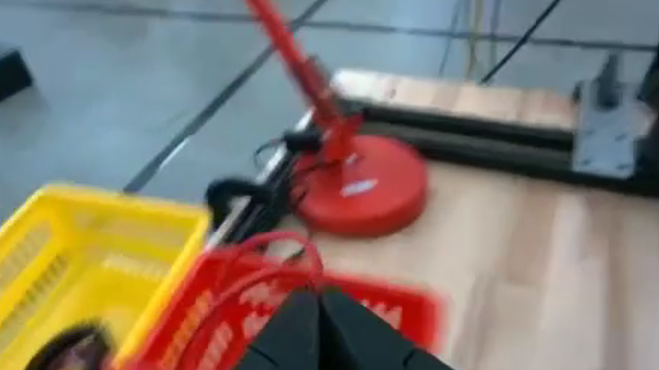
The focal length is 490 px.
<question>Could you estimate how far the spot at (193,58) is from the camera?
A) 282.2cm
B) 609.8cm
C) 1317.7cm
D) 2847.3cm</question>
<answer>A) 282.2cm</answer>
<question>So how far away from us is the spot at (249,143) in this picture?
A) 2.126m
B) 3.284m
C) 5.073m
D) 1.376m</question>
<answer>A) 2.126m</answer>
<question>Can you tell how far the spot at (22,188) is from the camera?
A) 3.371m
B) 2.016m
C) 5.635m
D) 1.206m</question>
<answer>B) 2.016m</answer>
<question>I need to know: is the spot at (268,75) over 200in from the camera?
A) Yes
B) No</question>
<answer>B) No</answer>
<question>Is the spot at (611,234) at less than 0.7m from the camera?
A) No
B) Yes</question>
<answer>B) Yes</answer>
